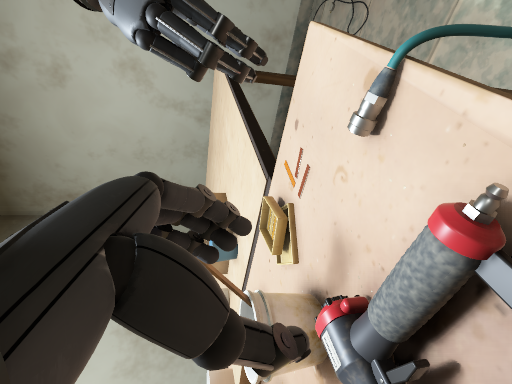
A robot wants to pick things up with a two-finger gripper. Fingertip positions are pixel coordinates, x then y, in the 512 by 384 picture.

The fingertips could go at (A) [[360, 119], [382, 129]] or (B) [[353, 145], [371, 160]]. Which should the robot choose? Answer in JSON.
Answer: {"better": "A", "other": "misses"}

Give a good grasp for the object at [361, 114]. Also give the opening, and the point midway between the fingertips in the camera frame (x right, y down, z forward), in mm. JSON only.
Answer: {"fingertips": [[365, 89], [401, 102]], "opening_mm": 59, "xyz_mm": [124, -95, 279]}

